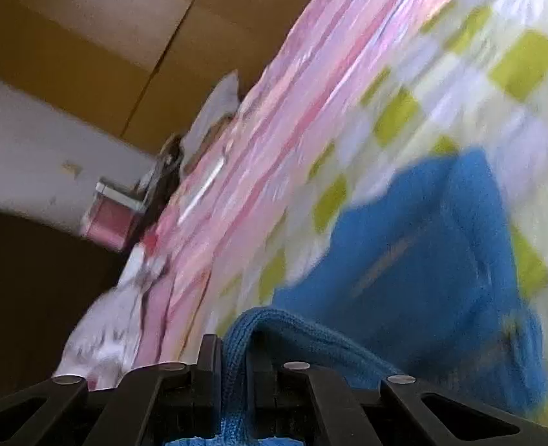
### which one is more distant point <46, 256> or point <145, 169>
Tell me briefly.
Looks like point <145, 169>.

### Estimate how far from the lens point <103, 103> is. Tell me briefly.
Roughly 2.38 metres from the viewpoint.

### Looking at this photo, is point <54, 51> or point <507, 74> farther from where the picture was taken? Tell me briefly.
It's point <54, 51>.

